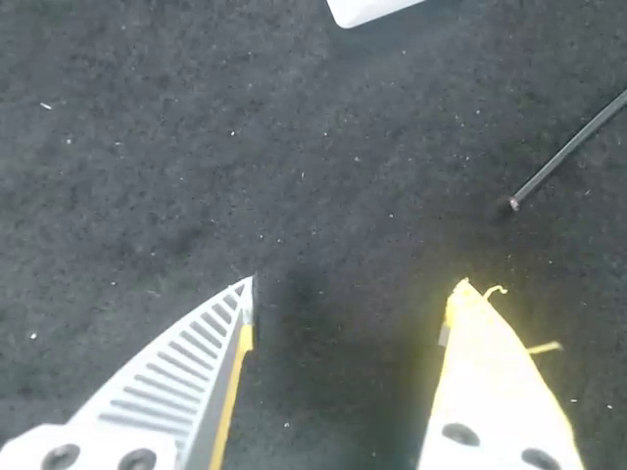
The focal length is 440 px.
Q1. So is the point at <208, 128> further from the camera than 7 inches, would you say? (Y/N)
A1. N

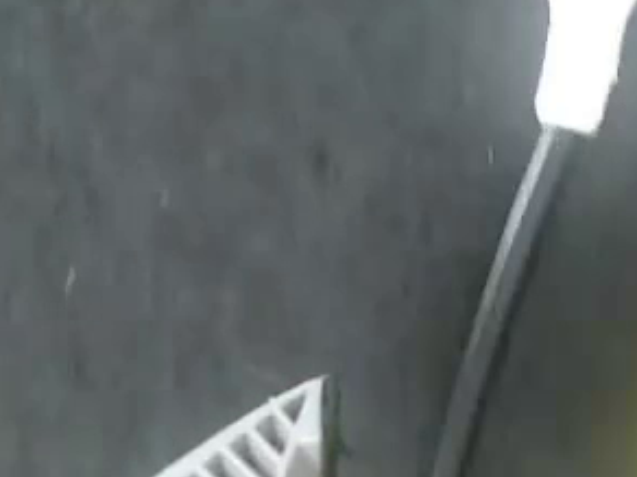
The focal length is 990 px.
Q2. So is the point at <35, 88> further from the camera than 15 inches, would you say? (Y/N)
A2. N

